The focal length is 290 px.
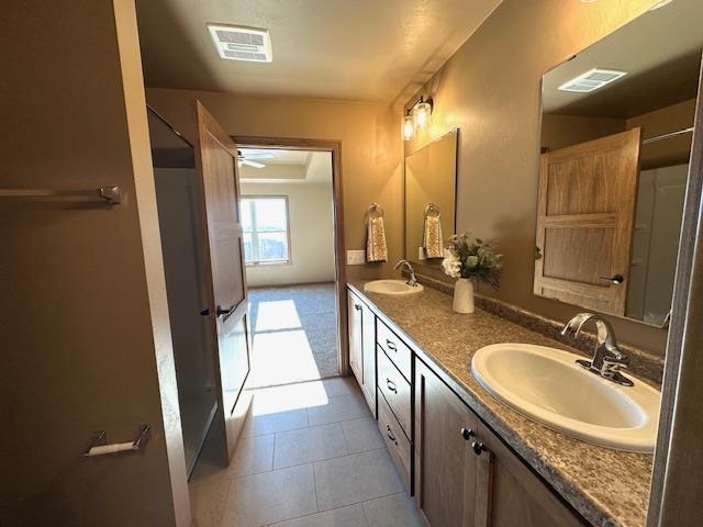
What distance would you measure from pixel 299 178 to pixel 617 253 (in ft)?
18.9

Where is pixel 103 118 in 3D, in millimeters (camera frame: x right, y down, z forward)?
(-807, -474, 930)

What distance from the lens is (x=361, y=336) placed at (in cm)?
213

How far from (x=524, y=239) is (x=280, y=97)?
83.4 inches

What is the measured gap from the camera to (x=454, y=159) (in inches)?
72.7

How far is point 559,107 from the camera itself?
116 cm

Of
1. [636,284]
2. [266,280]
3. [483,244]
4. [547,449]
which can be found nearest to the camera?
[547,449]

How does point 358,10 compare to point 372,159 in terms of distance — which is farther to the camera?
point 372,159

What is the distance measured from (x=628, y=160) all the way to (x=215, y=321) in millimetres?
1901

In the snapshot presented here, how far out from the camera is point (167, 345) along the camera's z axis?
1156 mm

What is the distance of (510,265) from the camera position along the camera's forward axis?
1.45 meters

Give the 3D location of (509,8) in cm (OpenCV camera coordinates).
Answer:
(76, -122, 137)

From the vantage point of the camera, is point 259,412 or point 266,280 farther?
point 266,280

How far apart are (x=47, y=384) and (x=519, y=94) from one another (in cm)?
225

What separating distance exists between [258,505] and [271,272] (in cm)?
548

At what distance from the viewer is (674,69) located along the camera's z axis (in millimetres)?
833

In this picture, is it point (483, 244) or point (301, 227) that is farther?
point (301, 227)

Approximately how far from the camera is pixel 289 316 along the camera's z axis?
4516 mm

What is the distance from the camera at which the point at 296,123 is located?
238 centimetres

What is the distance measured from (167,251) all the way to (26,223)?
4.10ft

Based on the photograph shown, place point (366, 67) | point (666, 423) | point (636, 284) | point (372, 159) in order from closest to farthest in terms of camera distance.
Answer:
point (666, 423), point (636, 284), point (366, 67), point (372, 159)

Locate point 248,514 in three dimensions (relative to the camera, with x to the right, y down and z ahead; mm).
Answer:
(-508, 1241, 1411)

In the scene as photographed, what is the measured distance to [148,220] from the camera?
1.04m
